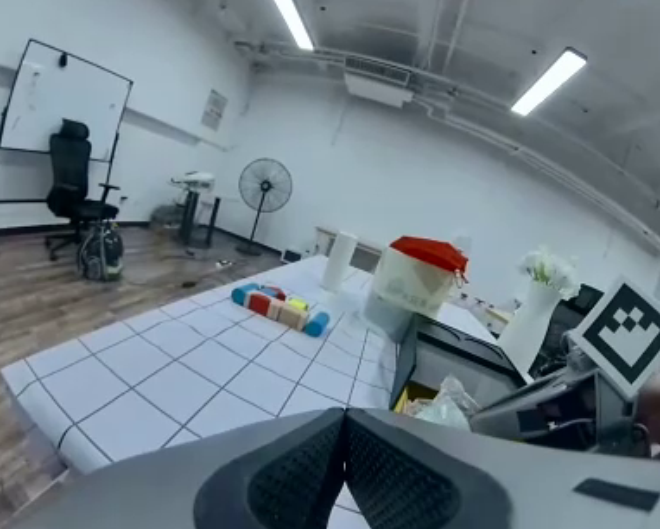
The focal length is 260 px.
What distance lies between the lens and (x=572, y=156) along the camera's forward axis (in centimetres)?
294.0

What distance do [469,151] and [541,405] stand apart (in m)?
4.305

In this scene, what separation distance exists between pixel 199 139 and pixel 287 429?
4.530 m

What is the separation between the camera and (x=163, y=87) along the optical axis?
2.645m

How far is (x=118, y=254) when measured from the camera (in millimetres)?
1753

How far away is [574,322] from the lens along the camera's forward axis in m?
1.152

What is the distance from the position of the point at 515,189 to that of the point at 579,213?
4.048ft

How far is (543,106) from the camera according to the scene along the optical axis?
2.594 m

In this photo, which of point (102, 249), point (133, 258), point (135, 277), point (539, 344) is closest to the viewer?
point (539, 344)

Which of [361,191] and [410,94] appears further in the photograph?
[361,191]

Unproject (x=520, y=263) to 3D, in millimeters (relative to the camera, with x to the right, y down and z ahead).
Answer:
(419, -7, 495)

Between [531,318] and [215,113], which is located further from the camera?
[215,113]

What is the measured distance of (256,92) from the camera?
4164mm

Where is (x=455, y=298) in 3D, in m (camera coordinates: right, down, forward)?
(1.861, 0.490, 3.612)

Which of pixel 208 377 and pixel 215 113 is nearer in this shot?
pixel 208 377

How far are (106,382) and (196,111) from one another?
4265 millimetres

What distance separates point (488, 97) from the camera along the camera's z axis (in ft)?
8.595

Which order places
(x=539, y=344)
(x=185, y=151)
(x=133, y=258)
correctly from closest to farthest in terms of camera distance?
(x=539, y=344), (x=133, y=258), (x=185, y=151)

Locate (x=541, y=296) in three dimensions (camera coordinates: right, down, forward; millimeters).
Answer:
(437, 61, 445)

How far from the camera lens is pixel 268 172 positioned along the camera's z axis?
12.736 feet

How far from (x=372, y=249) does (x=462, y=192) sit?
66.11 inches

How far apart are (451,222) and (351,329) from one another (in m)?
3.695

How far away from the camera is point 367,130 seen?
3.841m
